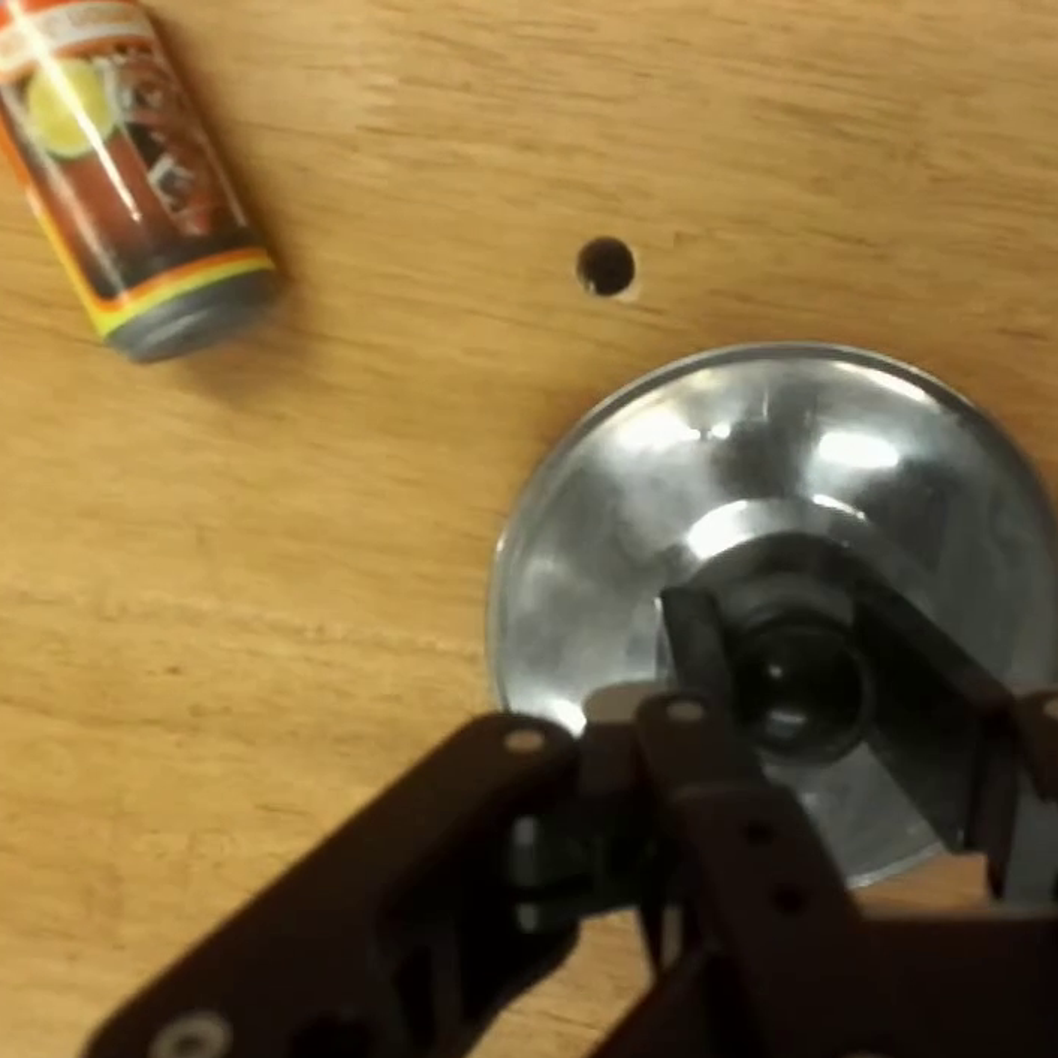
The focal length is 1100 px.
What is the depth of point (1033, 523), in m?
0.174
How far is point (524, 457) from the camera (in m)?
0.189
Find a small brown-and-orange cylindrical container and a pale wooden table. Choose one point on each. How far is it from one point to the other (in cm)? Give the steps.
Small brown-and-orange cylindrical container: pixel (118, 180), depth: about 15.9 cm
Pale wooden table: pixel (23, 675), depth: about 21.0 cm
Offset in the image plane: about 8.8 cm
Depth offset = 21.0 - 15.9 = 5.1 cm
Total distance = sqrt(offset in the image plane^2 + depth offset^2) = sqrt(8.8^2 + 5.1^2) = 10.2 cm
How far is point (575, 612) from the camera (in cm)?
18.3
